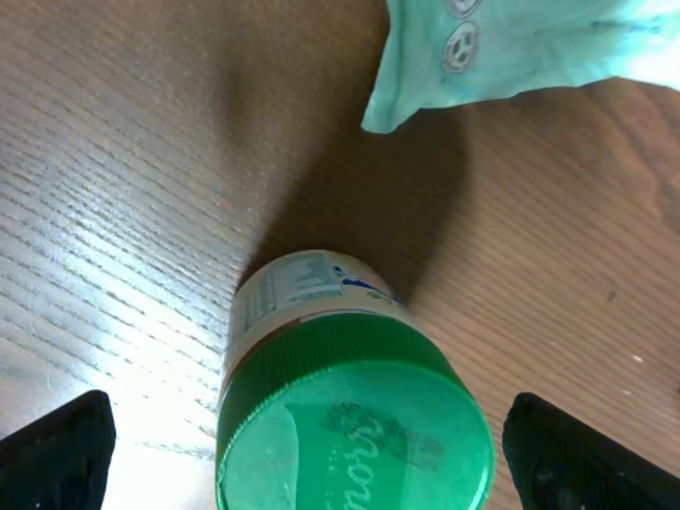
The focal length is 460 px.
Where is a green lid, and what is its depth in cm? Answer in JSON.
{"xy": [354, 429], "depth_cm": 9.9}
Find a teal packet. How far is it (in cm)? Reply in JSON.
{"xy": [475, 50], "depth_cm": 13.2}
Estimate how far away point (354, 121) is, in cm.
16.3
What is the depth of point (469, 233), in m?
0.182
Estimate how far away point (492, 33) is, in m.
0.131
